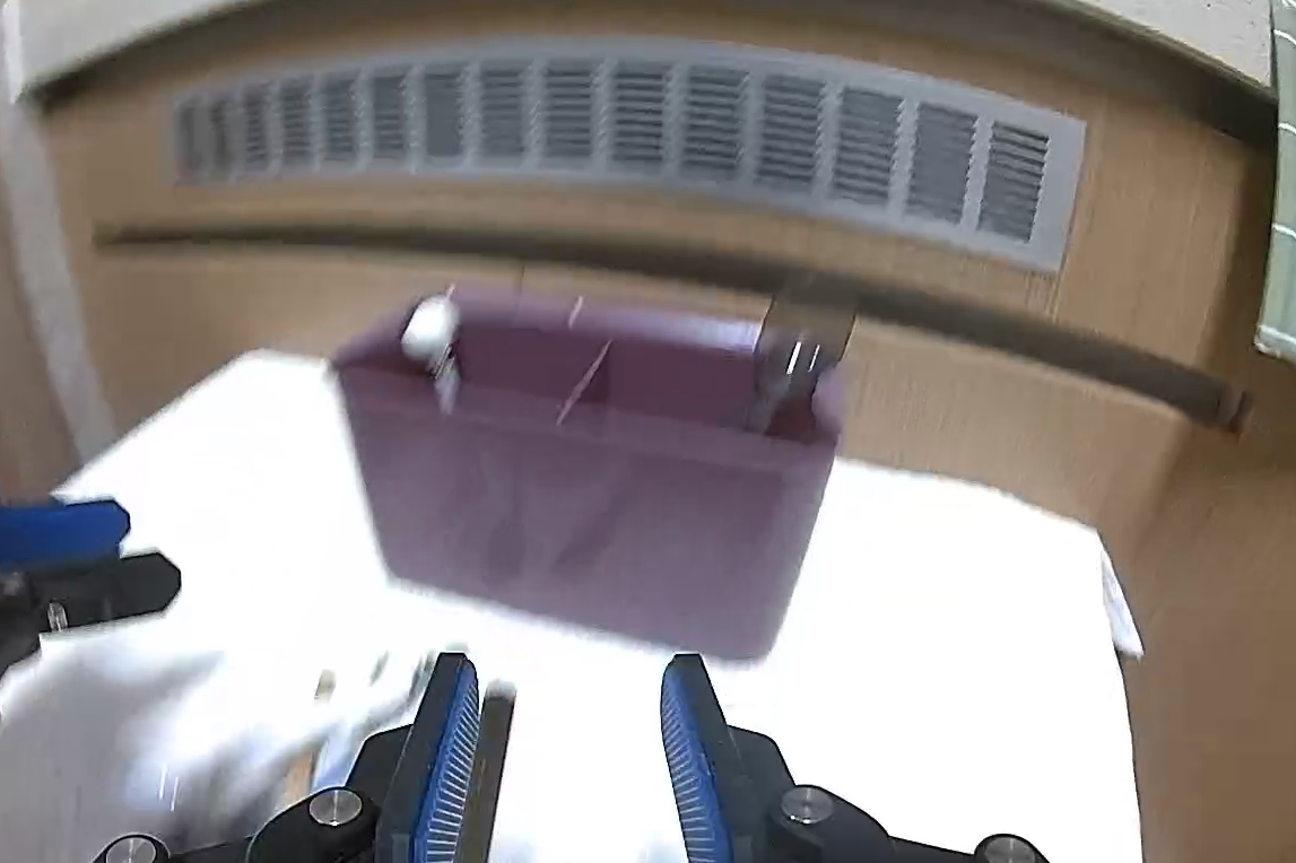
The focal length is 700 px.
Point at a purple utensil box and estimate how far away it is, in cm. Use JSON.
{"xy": [593, 480], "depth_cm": 23.0}
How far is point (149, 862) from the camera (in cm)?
6.4
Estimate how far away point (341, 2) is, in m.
0.32
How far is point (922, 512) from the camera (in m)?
0.34
